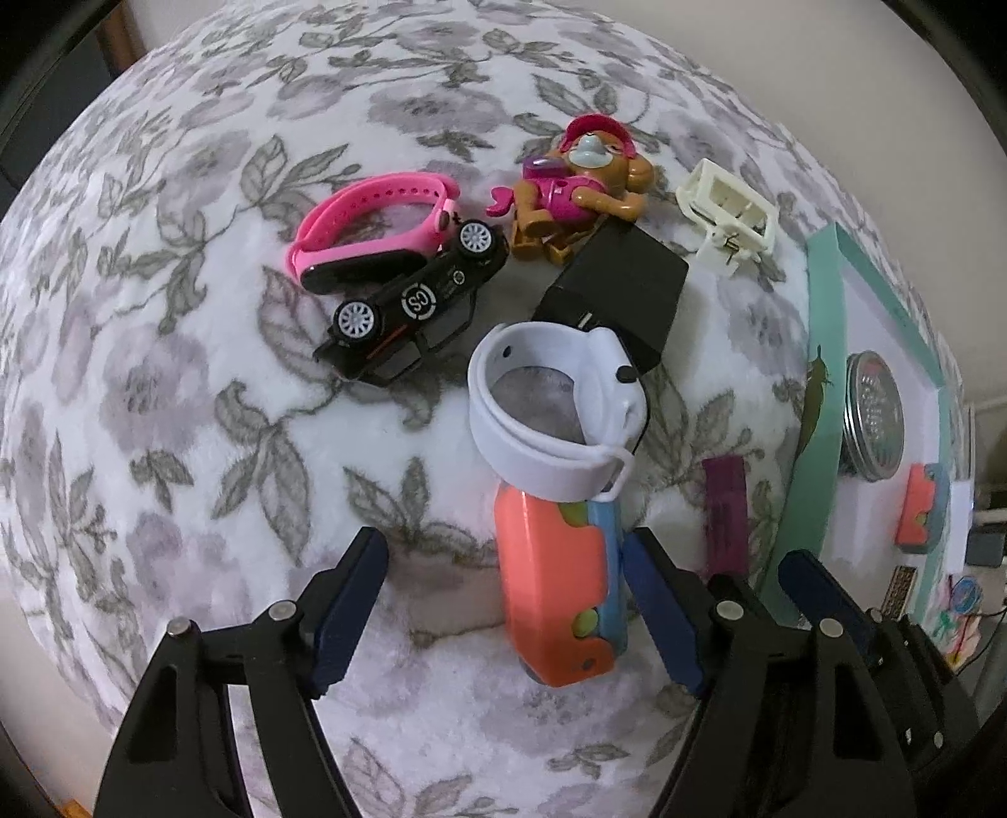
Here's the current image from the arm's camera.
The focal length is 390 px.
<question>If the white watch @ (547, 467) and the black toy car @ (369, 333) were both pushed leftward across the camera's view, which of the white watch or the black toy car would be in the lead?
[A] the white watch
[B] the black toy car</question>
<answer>B</answer>
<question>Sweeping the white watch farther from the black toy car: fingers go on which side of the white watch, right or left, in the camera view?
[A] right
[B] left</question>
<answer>B</answer>
